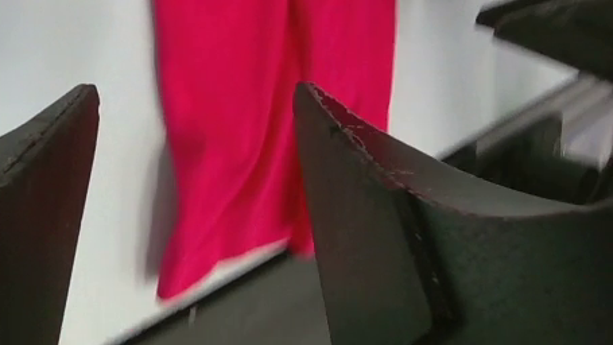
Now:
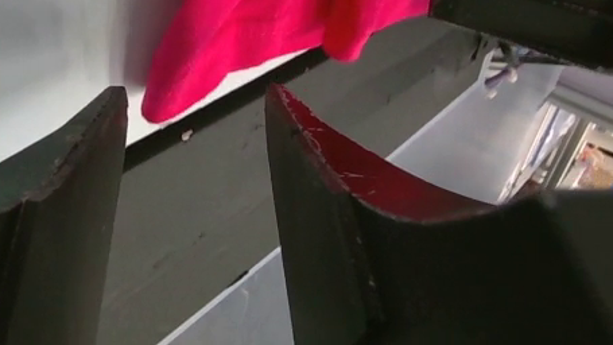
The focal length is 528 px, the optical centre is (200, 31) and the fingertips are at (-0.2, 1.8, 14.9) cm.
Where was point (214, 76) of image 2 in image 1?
[208, 263]
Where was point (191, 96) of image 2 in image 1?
[191, 277]
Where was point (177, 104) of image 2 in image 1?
[181, 283]
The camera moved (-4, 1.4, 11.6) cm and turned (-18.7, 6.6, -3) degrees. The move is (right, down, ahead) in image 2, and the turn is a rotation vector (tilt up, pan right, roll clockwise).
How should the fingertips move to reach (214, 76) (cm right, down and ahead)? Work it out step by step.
Match in image 1: (208, 263)
Lens distortion: small
Without the rotation = (208, 263) rotated by (18.7, -6.6, 3) degrees = (141, 77)
Disparity in x = 141 − 214 = -73 px
Pixels from centre = 141 − 200 = -59 px
Depth = (focal length × move right − pixels from centre × move ahead) / disparity = (528 × (-4) − (-59) × 11.6) / (-73) = (-2112 − (-684.4)) / (-73) = -1427.6 / (-73) = 19.6 cm
Right of the camera = (x − centre x) × depth / focal length = (214 − 200) × 19.6 / 528 = 0.5 cm
Down from the camera = (y − centre y) × depth / focal length = (76 − 31) × 19.6 / 528 = 1.7 cm
From the fingertips = (right, down, depth) − fingertips = (0.5, 1.7, 19.6) − (-0.2, 1.8, 14.9) = (0.7, -0.1, 4.7) cm
Would closing now pinch that exact spot? no
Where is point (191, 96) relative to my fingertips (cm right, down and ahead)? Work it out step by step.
Match in image 1: (191, 277)
Lens distortion: small
Without the rotation = (191, 277) rotated by (18.7, -6.6, 3) degrees = (125, 88)
Disparity in x = 125 − 191 = -66 px
Pixels from centre = 125 − 200 = -75 px
Depth = (focal length × move right − pixels from centre × move ahead) / disparity = (528 × (-4) − (-75) × 11.6) / (-66) = (-2112 − (-870)) / (-66) = -1242 / (-66) = 18.8 cm
Right of the camera = (x − centre x) × depth / focal length = (191 − 200) × 18.8 / 528 = -0.3 cm
Down from the camera = (y − centre y) × depth / focal length = (96 − 31) × 18.8 / 528 = 2.3 cm
From the fingertips = (right, down, depth) − fingertips = (-0.3, 2.3, 18.8) − (-0.2, 1.8, 14.9) = (-0.1, 0.5, 3.9) cm
Would closing now pinch that exact spot? no
